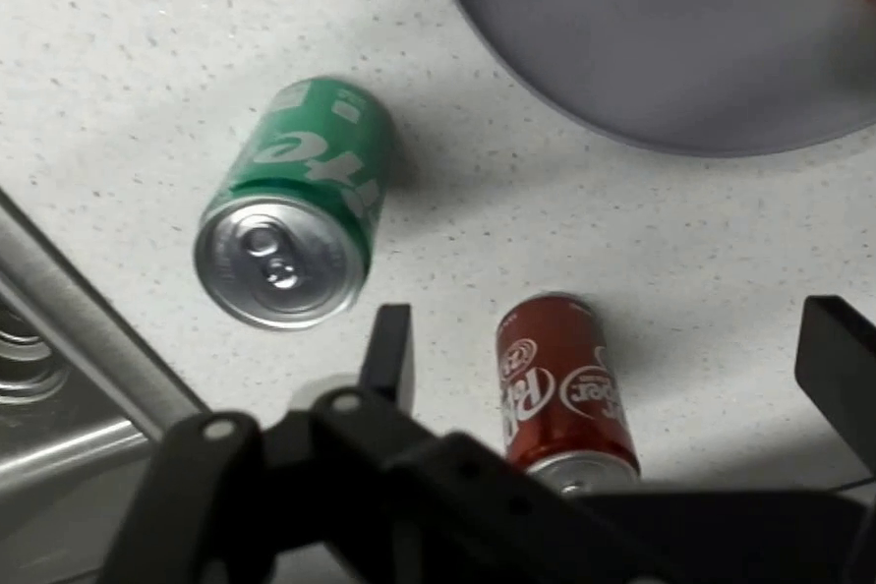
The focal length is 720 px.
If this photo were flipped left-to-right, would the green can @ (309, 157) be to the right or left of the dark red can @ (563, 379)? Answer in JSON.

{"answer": "right"}

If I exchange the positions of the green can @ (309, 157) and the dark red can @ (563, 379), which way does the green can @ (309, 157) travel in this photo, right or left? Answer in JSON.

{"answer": "right"}

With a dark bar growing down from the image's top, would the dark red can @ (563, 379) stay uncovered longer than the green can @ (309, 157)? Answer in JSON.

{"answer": "yes"}

